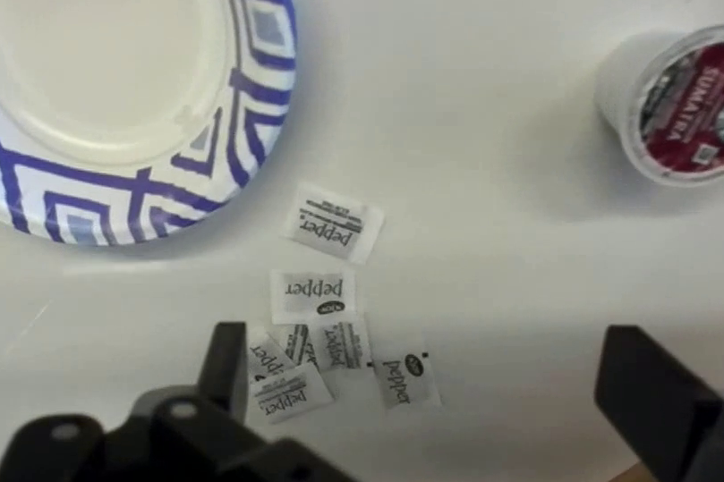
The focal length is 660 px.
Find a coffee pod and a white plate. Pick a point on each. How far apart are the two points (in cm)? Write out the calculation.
Coffee pod: pixel (700, 115), depth ≈ 20.5 cm
White plate: pixel (105, 54), depth ≈ 24.8 cm
Offset in the image plane ≈ 20.1 cm
Depth offset = 24.8 - 20.5 = 4.3 cm
Distance = sqrt(offset in the image plane^2 + depth offset^2) = sqrt(20.1^2 + 4.3^2) = 20.6 cm
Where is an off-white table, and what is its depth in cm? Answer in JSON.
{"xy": [489, 259], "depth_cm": 27.9}
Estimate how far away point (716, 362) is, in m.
0.295
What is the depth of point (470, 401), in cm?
31.2
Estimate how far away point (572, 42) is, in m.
0.239
